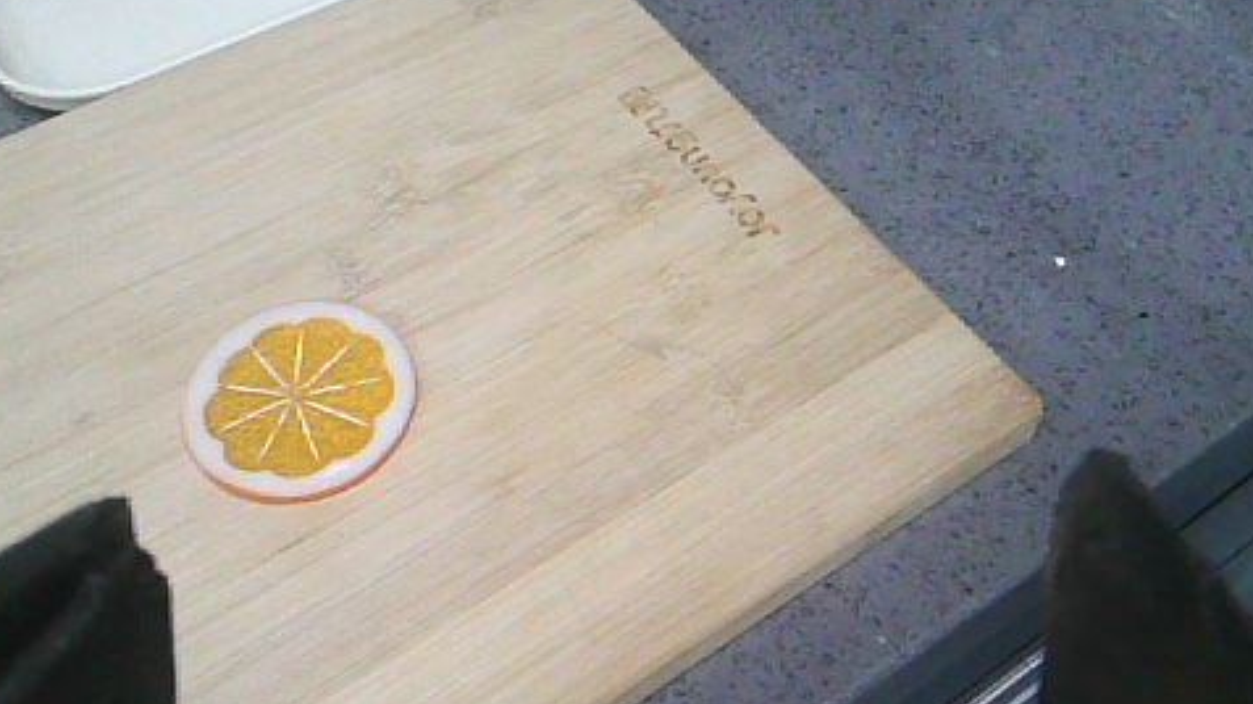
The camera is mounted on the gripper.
To grasp the orange slice, the gripper must open about 5.7 cm.
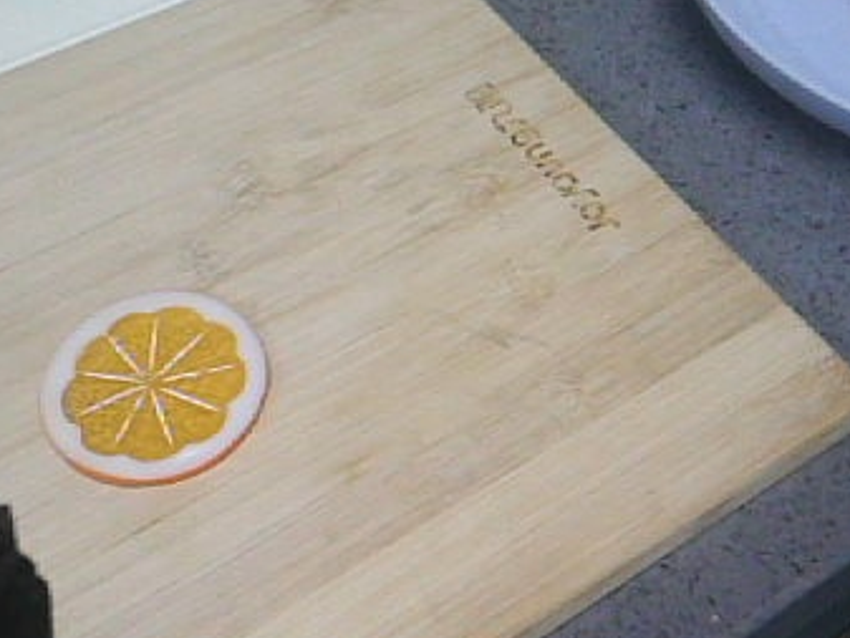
To grasp the fruit at column 155, row 387, the gripper must open about 5.7 cm.
